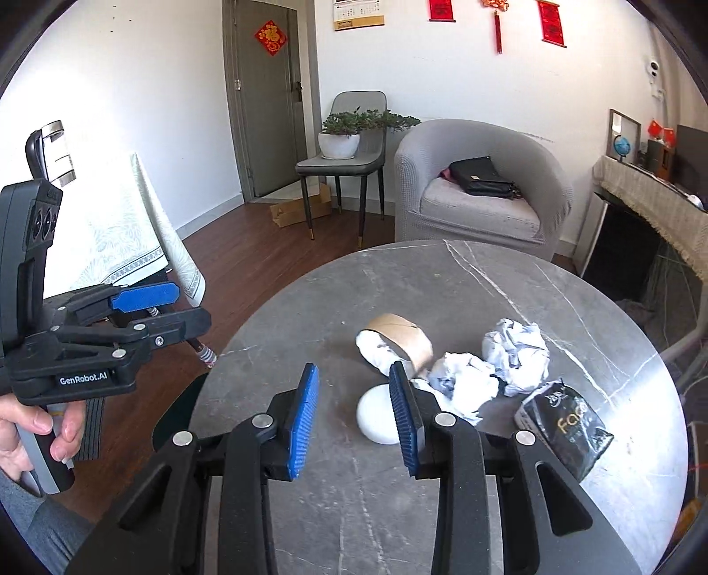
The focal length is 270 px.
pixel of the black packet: (564, 431)
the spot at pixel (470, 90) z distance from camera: 40.4 inches
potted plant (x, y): (345, 137)
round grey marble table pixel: (487, 301)
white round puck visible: yep
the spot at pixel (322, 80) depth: 51.1 inches
